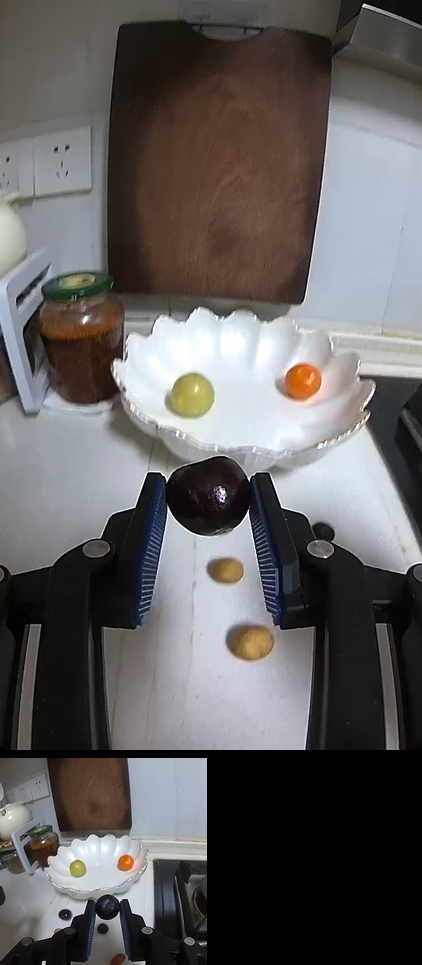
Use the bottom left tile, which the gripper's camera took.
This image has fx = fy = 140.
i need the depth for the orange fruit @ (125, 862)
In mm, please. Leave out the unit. 386
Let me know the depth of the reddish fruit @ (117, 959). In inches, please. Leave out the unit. 7.7
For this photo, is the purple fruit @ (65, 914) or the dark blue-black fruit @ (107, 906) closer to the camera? dark blue-black fruit
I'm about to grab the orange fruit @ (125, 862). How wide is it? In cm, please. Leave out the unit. 4.5
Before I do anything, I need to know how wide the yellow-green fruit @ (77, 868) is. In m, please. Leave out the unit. 0.047
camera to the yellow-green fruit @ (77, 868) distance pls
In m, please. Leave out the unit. 0.389
